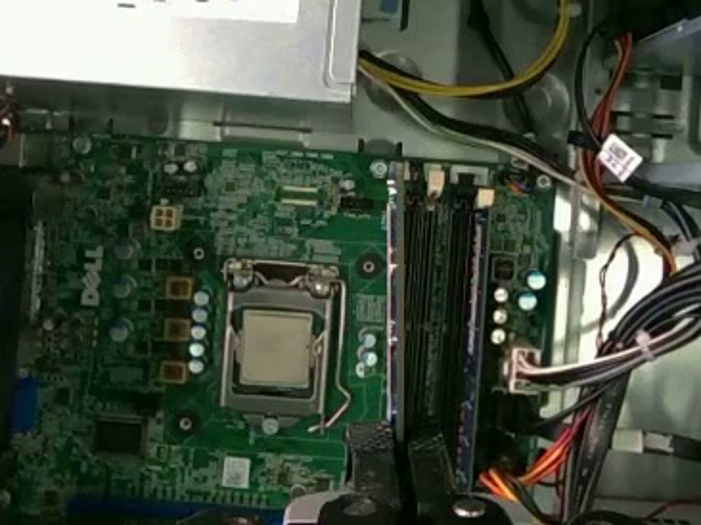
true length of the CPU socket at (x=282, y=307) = 67 millimetres
